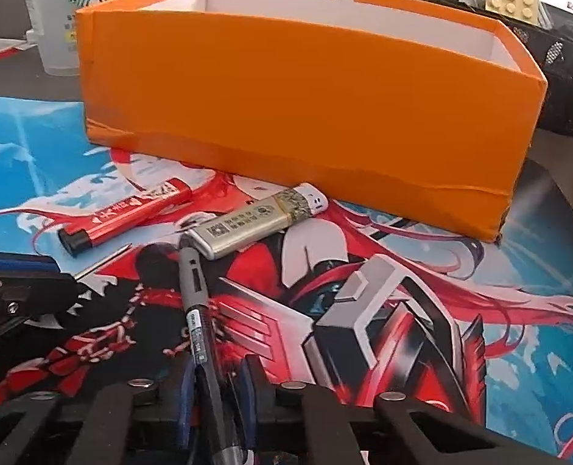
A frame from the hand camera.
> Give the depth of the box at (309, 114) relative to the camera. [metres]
Roughly 0.248 metres from the viewpoint.
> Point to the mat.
(565, 370)
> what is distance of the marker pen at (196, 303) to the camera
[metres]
Its depth is about 0.181 metres.
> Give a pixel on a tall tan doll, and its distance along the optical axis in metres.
There isn't a tall tan doll in this view.
